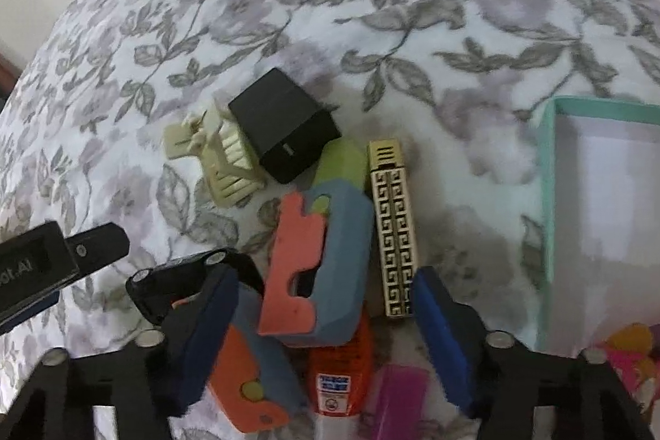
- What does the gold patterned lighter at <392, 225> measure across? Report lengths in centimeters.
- 1.6 centimeters.
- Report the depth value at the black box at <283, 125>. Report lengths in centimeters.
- 16.9 centimeters.
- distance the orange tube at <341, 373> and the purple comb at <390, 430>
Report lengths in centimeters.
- 3.6 centimeters.
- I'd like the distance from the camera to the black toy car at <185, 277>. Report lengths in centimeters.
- 15.2 centimeters.
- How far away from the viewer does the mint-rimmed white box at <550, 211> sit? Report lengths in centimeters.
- 11.7 centimeters.
